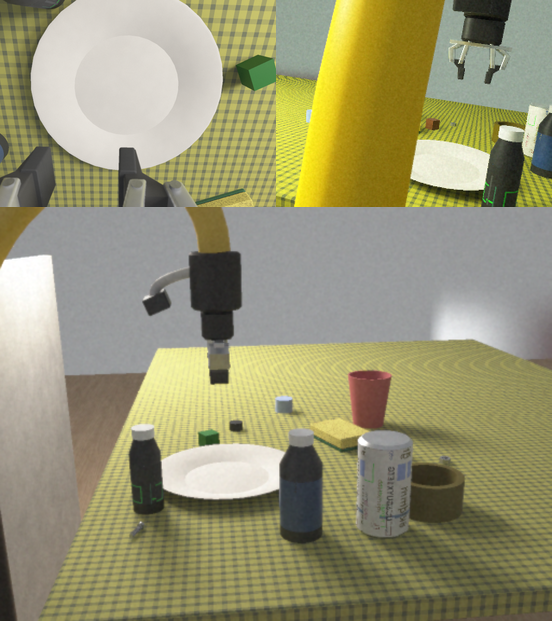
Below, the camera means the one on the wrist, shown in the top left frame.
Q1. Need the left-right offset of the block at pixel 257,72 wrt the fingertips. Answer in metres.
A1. right 0.170 meters

